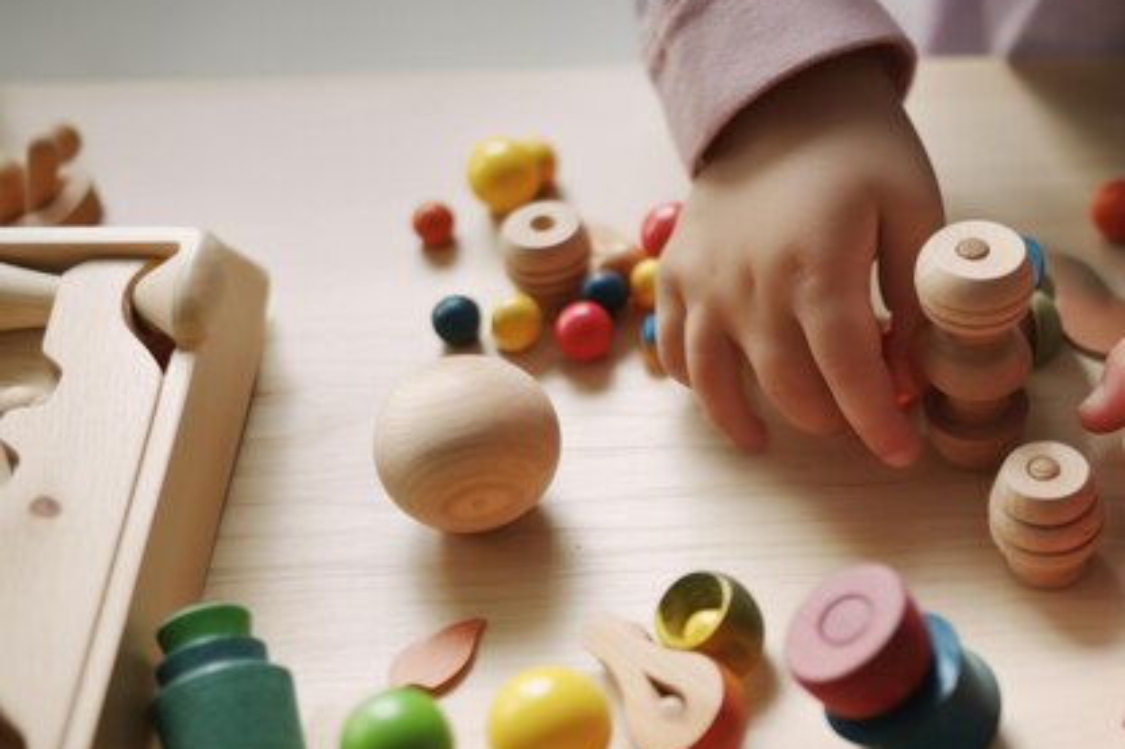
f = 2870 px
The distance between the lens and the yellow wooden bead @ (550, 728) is 0.62m.
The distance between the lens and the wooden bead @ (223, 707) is 0.62m.
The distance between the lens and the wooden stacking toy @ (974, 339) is 0.67m.
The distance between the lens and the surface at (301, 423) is 0.73m.
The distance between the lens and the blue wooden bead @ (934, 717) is 0.61m.
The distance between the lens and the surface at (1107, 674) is 0.65m.
